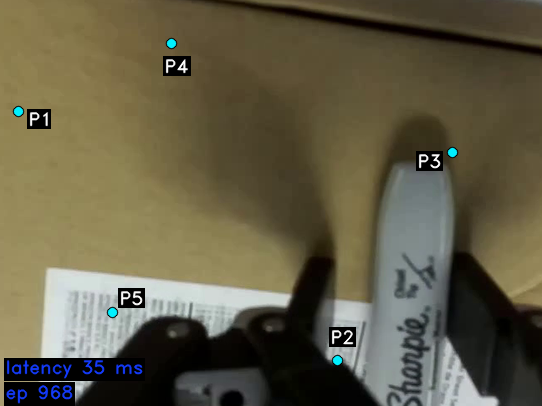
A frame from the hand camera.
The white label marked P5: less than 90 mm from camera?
no
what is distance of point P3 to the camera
The depth is 157 mm.
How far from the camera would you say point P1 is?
About 148 mm.
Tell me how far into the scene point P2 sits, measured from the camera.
It's about 103 mm away.
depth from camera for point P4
I'd say 147 mm.
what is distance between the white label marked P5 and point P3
Just about 97 mm.
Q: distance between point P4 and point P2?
It's about 86 mm.
